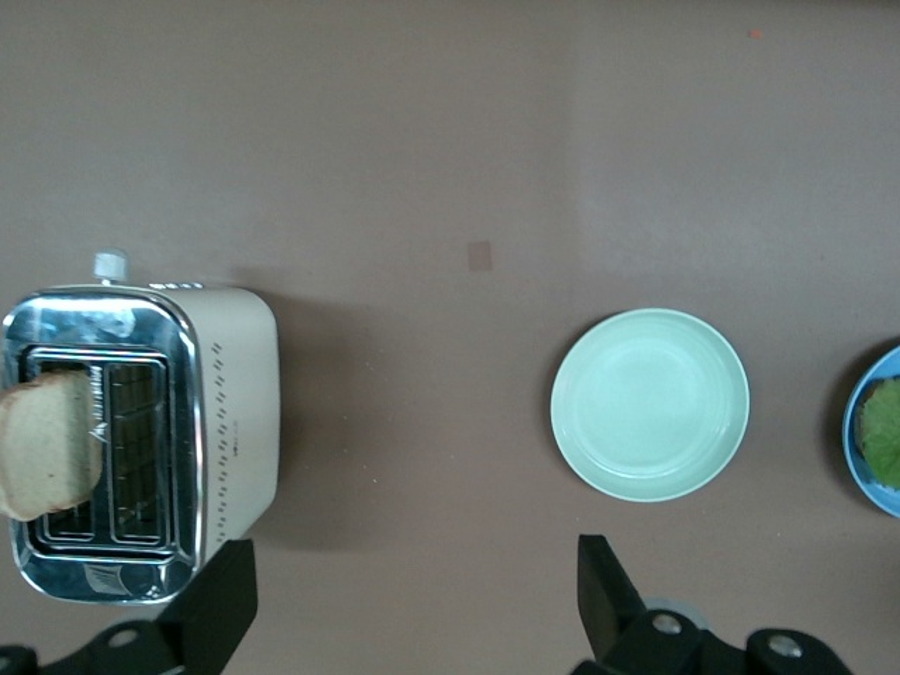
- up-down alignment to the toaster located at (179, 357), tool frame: up 31 mm
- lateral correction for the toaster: left
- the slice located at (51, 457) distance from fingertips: 363 mm
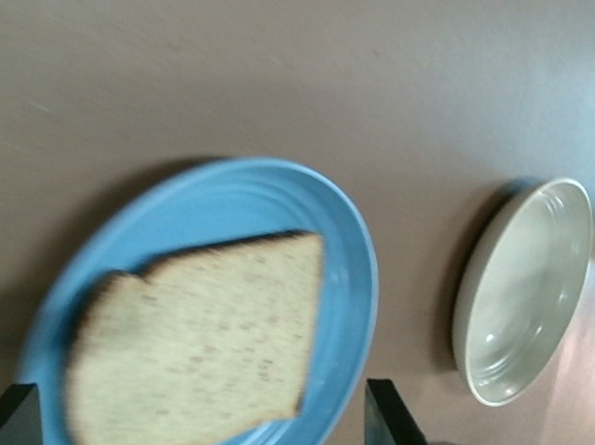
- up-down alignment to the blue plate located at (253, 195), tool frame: up 49 mm
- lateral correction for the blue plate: right
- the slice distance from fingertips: 95 mm
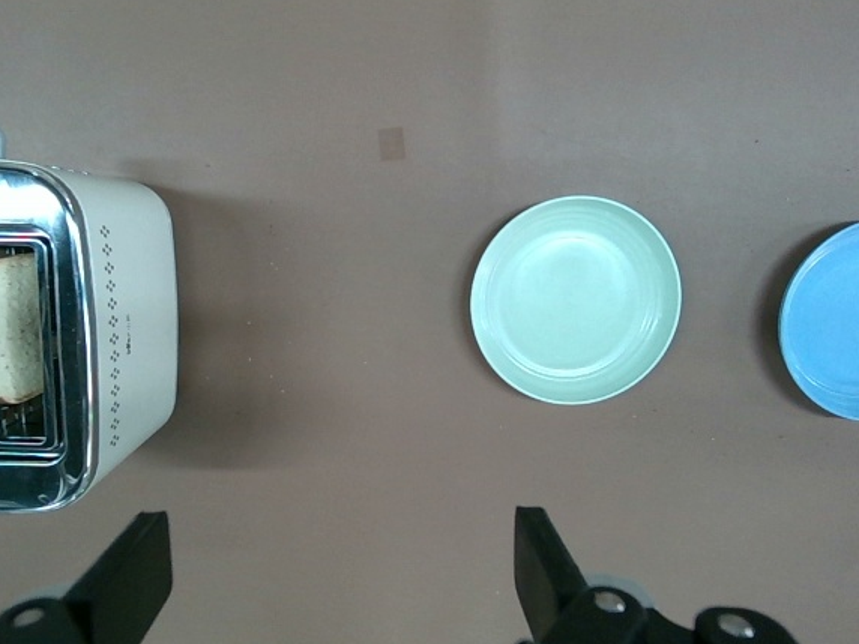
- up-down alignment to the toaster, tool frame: up 88 mm
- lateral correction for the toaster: left
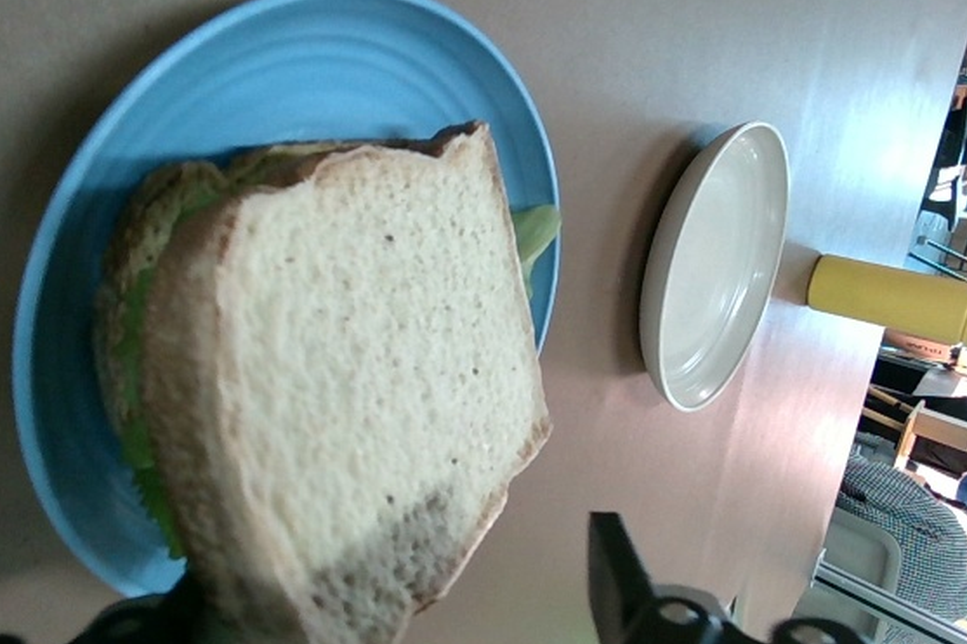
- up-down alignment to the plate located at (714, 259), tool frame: up 53 mm
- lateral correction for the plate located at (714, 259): right
